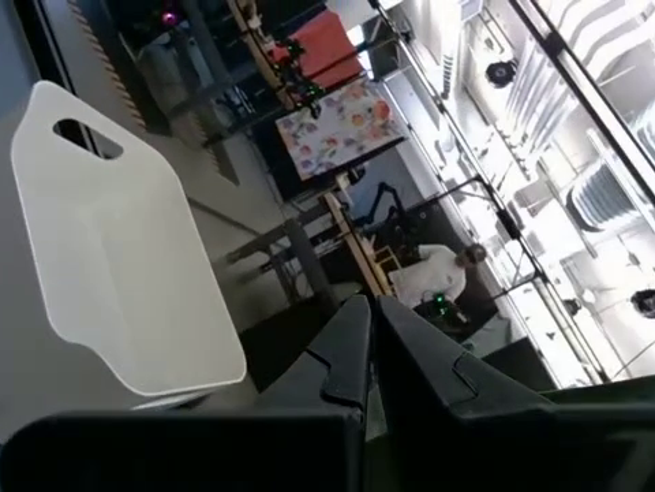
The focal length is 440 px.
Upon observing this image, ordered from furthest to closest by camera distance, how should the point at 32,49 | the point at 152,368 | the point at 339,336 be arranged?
the point at 32,49, the point at 152,368, the point at 339,336

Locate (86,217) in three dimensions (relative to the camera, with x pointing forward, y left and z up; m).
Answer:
(0.360, 0.193, 0.023)

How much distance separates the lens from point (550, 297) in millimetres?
3520

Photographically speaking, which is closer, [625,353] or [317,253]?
[317,253]

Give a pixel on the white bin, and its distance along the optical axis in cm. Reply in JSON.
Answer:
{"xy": [139, 260], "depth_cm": 35.0}

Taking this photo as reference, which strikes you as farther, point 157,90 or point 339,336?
point 157,90

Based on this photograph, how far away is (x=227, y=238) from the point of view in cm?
315.6

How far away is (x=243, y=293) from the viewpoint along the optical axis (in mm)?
2989

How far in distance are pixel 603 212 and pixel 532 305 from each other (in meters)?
0.89

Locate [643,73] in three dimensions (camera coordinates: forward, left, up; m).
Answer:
(2.397, -1.757, 0.959)

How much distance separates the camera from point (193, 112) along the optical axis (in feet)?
12.12

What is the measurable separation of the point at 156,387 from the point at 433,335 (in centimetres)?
27.5

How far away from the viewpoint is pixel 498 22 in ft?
13.50

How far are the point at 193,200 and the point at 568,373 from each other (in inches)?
123.63

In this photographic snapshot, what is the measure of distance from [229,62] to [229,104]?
50.7 cm

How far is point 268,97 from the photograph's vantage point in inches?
147.56

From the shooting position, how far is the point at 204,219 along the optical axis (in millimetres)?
2949

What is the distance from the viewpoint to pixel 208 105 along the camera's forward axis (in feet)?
12.55
